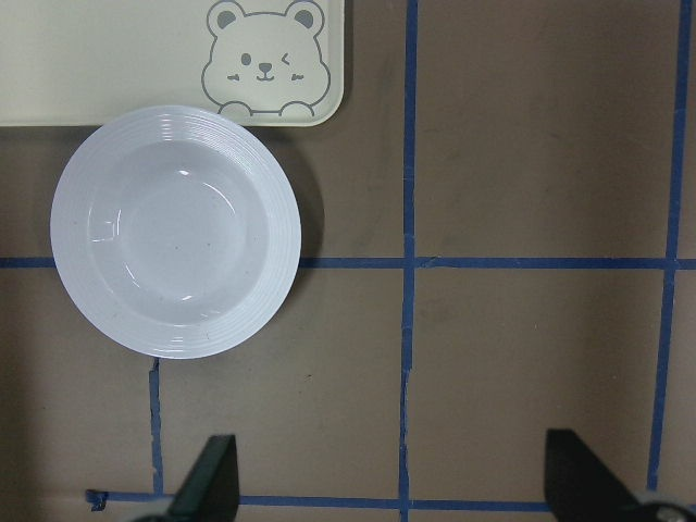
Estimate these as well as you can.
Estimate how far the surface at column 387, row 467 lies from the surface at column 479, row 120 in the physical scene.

About 34.1 centimetres.

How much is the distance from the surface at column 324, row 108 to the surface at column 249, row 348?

About 23.7 centimetres.

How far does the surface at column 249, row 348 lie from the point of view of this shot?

About 48.4 centimetres.

